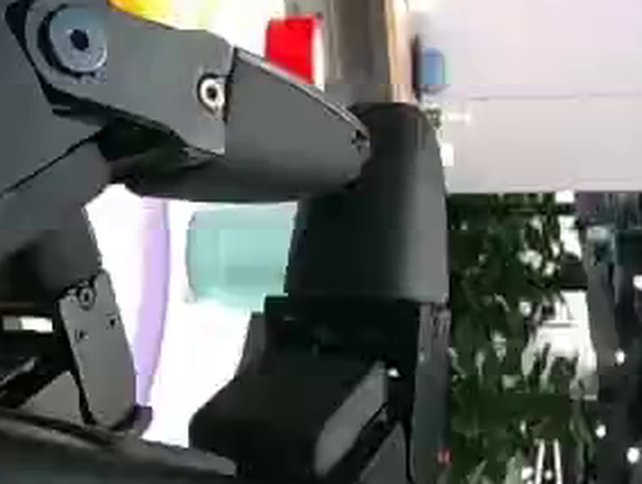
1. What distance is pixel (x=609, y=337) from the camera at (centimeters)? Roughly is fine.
495 cm
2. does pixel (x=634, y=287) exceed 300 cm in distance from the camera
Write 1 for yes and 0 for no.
1
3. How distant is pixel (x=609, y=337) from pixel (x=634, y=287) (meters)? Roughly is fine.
0.31 m
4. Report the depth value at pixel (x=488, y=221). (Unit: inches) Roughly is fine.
158 in
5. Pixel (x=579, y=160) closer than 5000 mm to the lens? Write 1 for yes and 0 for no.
1
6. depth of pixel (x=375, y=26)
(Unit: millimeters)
2502 mm
